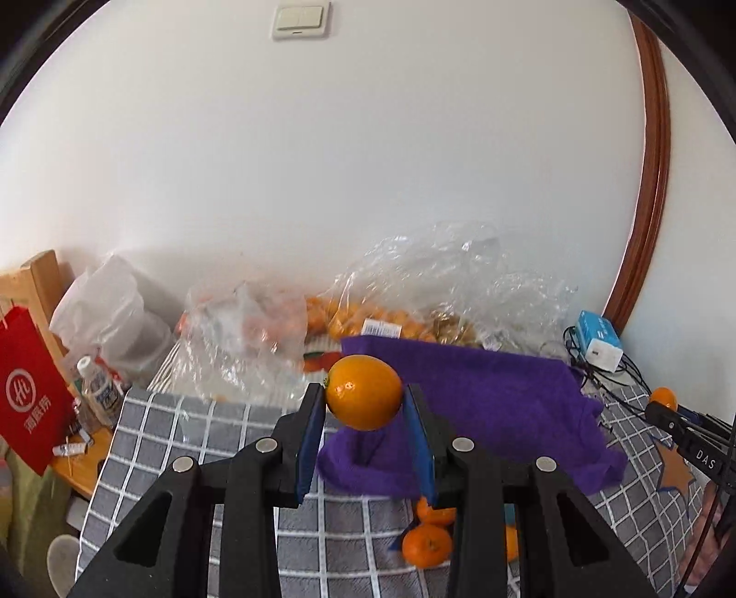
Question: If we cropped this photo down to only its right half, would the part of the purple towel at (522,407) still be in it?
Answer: yes

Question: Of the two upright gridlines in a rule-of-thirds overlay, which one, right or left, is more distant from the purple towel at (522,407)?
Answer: left

